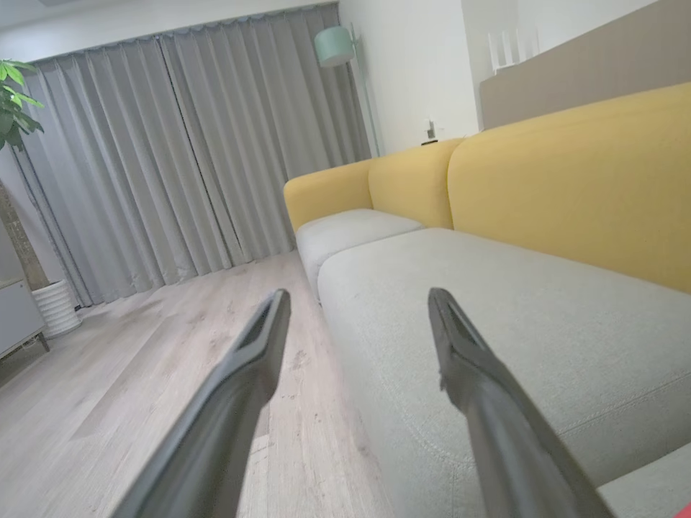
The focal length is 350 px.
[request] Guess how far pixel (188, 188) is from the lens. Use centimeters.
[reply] Pixel (188, 188) sits about 317.4 cm away.
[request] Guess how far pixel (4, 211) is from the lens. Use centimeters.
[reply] Pixel (4, 211) sits about 231.9 cm away.
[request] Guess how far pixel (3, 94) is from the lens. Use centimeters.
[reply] Pixel (3, 94) sits about 222.9 cm away.
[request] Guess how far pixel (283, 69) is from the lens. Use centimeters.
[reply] Pixel (283, 69) sits about 313.4 cm away.
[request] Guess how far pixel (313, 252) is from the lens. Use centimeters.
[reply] Pixel (313, 252) sits about 161.0 cm away.
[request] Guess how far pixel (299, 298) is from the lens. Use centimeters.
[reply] Pixel (299, 298) sits about 201.1 cm away.
